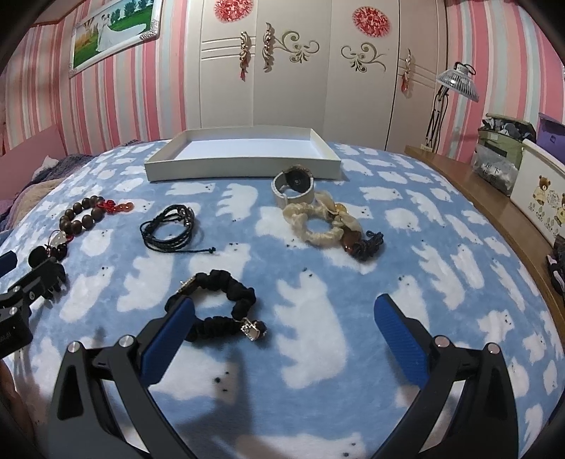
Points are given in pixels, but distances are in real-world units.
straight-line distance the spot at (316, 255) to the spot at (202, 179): 8.9 inches
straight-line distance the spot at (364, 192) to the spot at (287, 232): 6.5 inches
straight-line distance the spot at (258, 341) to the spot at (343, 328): 2.5 inches
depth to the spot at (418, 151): 25.3 inches
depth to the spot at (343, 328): 5.7 inches
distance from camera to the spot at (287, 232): 9.1 inches
